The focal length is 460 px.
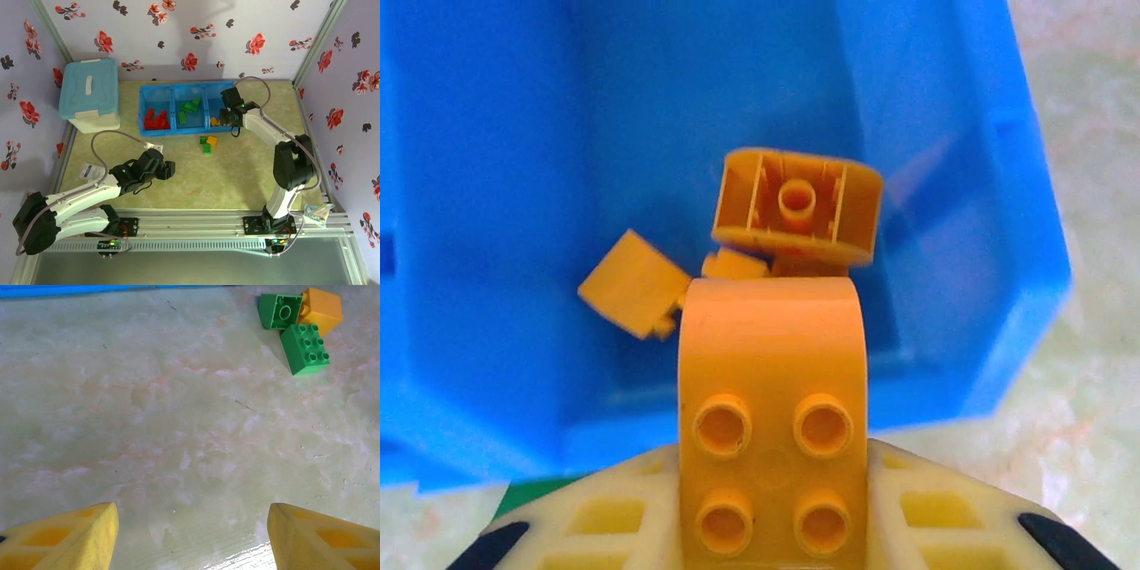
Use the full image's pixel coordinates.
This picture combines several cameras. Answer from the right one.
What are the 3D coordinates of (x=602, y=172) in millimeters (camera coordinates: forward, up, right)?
(217, 53, -75)

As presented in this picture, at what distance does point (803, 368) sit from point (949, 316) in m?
0.080

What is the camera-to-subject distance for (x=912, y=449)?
197 millimetres

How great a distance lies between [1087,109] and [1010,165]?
0.156 meters

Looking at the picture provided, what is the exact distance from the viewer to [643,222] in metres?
0.213

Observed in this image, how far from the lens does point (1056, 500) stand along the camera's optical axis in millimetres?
191

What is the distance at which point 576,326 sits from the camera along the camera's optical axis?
176 millimetres

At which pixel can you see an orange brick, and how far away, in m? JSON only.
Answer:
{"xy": [772, 405], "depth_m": 0.071}

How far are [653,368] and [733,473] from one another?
5.55 inches

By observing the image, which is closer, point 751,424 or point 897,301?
point 751,424

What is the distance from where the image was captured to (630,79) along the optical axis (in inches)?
8.69

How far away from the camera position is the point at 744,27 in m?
0.219

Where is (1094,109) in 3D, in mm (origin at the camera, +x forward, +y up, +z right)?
(206, 80, 149)

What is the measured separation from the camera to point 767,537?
0.238ft

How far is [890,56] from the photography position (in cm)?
15.3

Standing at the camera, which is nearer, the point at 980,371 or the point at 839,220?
the point at 980,371

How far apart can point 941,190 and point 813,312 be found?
73mm

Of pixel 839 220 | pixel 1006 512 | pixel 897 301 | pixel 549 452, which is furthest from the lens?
pixel 897 301
